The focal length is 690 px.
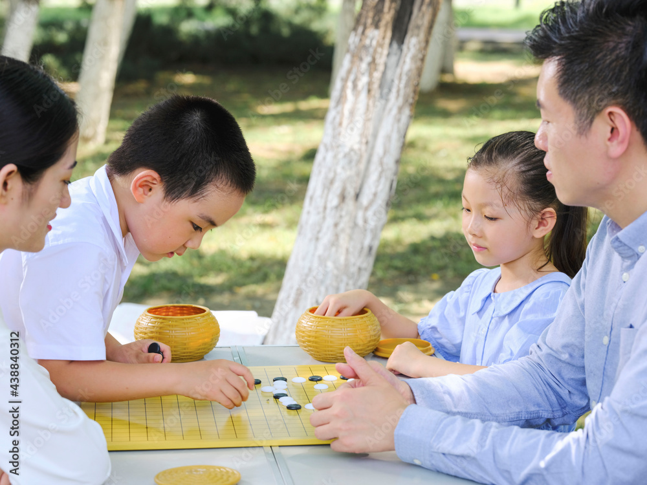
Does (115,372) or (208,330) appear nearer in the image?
(115,372)

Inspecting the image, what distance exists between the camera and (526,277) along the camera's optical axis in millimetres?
2250

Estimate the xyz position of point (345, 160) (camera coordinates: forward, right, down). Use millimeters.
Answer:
(3777, 119, -454)

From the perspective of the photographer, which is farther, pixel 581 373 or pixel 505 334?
pixel 505 334

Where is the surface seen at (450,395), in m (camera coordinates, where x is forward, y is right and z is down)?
(1.70, 0.32, 0.38)

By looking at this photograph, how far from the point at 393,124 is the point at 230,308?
2671mm

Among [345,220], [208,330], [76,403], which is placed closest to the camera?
[76,403]

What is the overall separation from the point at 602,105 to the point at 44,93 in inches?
46.7

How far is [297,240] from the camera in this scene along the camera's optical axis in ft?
12.9

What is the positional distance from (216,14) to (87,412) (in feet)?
63.1

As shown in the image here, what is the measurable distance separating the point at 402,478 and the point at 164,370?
0.67 m

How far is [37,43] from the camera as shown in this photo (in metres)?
16.1

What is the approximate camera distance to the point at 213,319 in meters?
2.13

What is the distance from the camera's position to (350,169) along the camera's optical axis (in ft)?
12.4

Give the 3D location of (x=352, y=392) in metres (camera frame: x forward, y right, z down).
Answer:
(1.57, 0.07, 0.34)

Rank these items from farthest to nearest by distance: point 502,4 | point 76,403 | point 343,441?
point 502,4 → point 76,403 → point 343,441

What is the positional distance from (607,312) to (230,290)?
16.0 feet

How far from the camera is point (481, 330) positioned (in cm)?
225

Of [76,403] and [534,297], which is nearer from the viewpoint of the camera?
[76,403]

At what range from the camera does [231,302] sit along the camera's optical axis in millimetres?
5949

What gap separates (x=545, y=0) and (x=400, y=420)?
30.6 m

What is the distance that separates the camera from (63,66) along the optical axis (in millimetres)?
15102

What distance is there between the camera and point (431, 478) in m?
1.42
